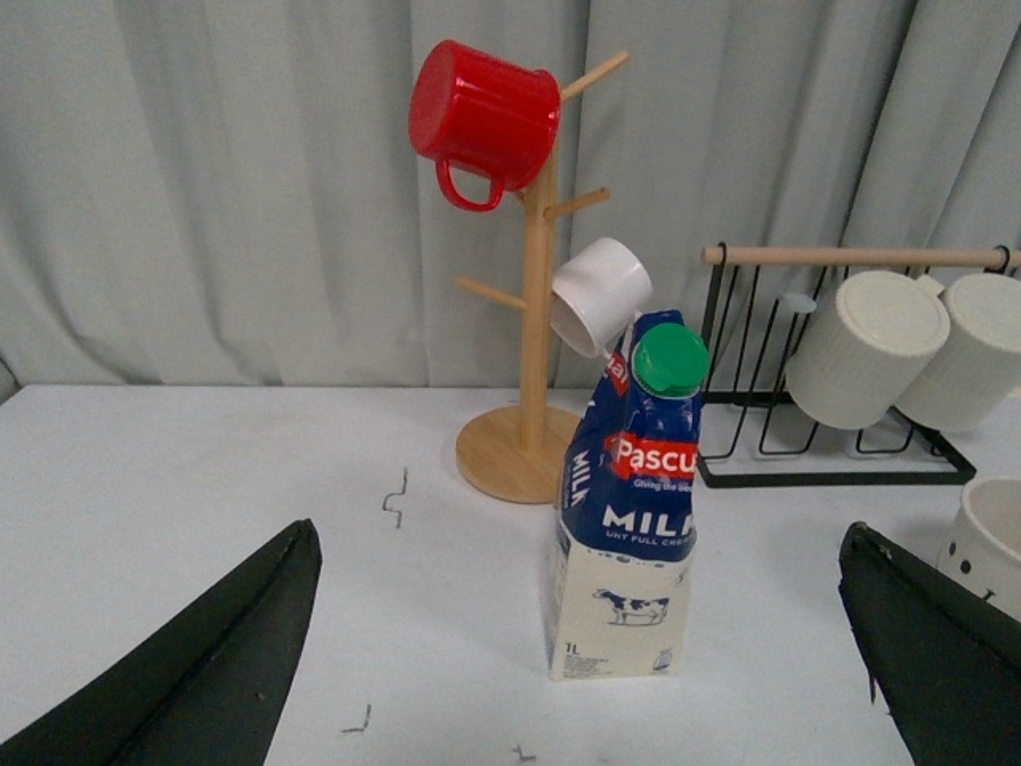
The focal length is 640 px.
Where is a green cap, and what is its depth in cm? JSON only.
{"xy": [672, 358], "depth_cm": 26.5}
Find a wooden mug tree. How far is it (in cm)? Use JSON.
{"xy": [512, 447], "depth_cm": 52.8}
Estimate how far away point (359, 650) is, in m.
0.37
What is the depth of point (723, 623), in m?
0.39
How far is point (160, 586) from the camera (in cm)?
41.4
